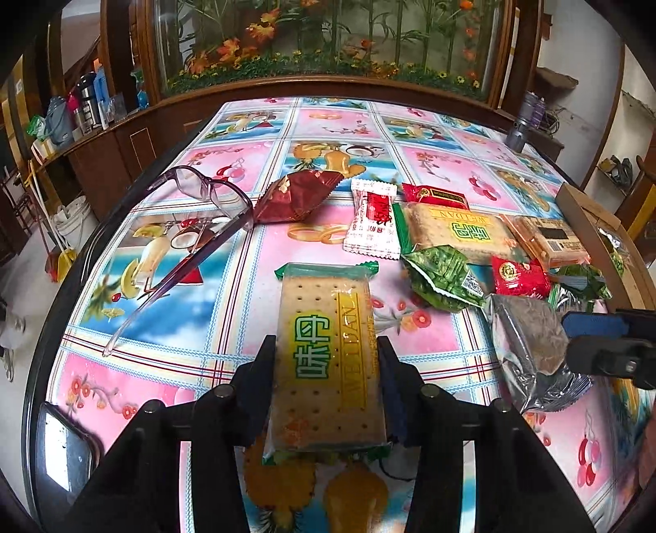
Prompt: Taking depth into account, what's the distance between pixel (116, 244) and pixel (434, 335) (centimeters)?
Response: around 27.2 cm

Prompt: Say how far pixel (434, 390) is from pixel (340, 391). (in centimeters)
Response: around 3.9 cm

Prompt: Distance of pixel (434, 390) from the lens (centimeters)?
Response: around 7.5 cm

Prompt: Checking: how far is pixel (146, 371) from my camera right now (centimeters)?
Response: around 11.2 cm

